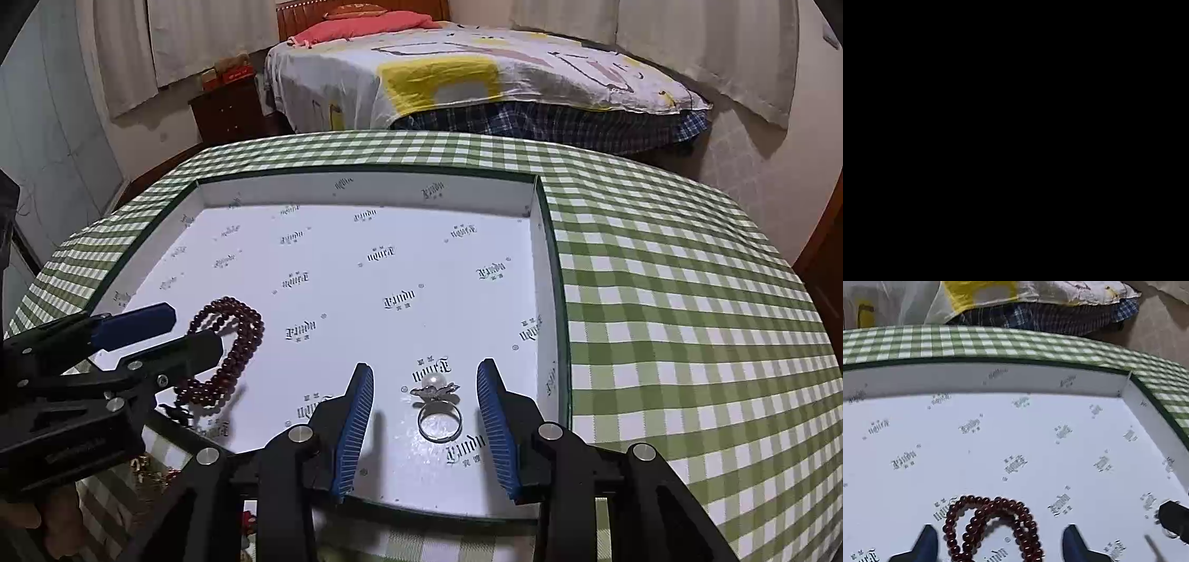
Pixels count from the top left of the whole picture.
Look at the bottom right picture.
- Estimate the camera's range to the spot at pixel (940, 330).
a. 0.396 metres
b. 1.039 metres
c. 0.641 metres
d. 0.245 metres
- a.
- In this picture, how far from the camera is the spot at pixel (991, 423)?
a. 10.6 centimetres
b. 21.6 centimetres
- b.
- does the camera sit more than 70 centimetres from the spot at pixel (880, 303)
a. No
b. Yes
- a.
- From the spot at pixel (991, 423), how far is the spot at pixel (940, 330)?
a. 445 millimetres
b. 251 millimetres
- b.
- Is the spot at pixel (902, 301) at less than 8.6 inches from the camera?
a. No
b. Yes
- a.
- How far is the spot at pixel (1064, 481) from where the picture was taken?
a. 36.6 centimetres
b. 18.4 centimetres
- b.
